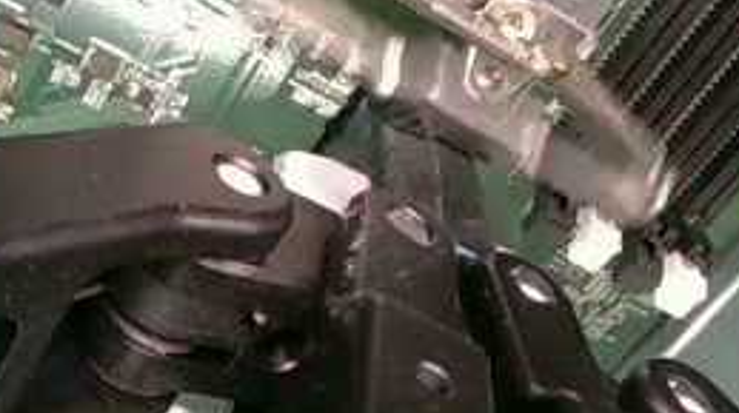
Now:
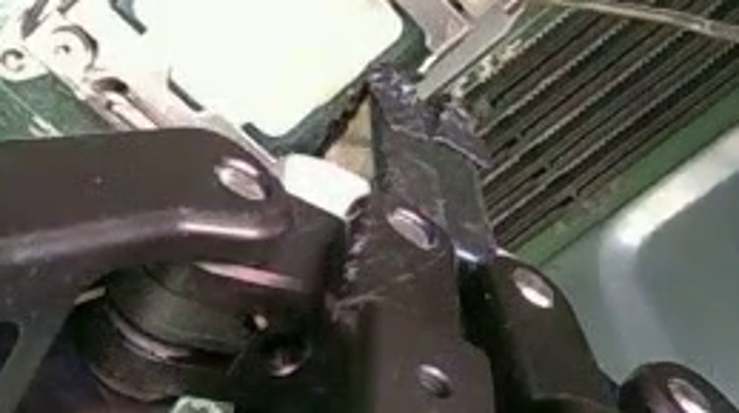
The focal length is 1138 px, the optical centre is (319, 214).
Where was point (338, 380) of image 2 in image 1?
on the gripper
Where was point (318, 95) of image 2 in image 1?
out of view
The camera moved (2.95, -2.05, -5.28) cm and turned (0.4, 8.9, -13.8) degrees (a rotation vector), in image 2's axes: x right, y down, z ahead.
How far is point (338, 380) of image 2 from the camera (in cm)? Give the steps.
Same point in image 1: it moves with the camera, so can't triangulate
Estimated depth ≈ 9.2 cm
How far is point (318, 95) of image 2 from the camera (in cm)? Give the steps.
Same point in image 1: out of view, so can't triangulate
Estimated depth ≈ 23.4 cm
